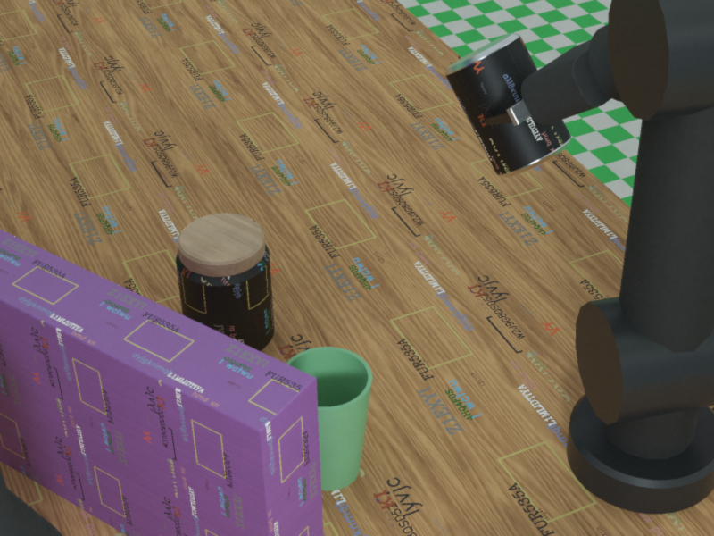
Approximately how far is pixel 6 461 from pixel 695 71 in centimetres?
57.7

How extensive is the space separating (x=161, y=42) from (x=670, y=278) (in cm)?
84.5

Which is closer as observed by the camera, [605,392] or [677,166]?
[677,166]

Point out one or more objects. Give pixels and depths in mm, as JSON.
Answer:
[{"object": "can", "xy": [497, 91], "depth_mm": 1104}]

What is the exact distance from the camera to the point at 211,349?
79.9cm

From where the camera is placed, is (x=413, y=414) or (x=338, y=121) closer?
(x=413, y=414)

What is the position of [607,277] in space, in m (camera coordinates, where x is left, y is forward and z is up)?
(-0.223, 1.139, -0.008)

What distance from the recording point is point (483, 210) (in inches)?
48.14

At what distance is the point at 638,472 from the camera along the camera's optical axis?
2.980 feet

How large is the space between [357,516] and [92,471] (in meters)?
0.19

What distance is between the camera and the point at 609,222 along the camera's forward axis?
120.4 centimetres

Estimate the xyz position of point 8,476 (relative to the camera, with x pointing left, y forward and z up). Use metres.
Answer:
(0.261, 0.960, -0.156)

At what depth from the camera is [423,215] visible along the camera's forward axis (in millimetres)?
1217

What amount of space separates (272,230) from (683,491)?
1.541 ft

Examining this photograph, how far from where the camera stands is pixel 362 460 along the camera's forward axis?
968 mm

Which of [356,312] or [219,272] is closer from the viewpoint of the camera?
[219,272]

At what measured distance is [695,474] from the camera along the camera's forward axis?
907mm

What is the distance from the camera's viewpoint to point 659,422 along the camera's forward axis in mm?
895
